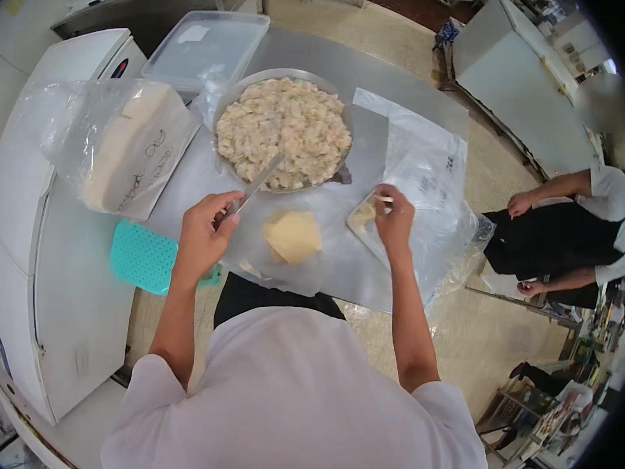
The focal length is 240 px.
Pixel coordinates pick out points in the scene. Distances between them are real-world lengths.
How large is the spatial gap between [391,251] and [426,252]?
9.14 inches

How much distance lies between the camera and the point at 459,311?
5.382 feet

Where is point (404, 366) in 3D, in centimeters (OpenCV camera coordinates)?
(17.9, 24.6, 37.9)

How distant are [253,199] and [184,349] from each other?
34.0 centimetres

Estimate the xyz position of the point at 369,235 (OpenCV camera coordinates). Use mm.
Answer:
(128, 2, 532)

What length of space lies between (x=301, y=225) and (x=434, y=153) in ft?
1.468

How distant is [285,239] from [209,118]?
1.074 feet

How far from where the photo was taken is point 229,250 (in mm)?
508

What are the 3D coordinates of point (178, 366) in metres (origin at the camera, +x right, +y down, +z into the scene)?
(-0.216, 0.221, 0.306)

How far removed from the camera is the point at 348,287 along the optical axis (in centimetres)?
59.2

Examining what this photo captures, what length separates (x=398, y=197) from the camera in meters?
0.418

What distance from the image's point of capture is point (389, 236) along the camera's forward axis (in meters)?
0.419

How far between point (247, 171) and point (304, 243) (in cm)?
18.2

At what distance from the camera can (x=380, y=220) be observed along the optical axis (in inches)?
17.04

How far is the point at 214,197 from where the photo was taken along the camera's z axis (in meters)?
0.303

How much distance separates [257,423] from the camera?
0.162m

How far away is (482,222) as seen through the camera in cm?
56.5
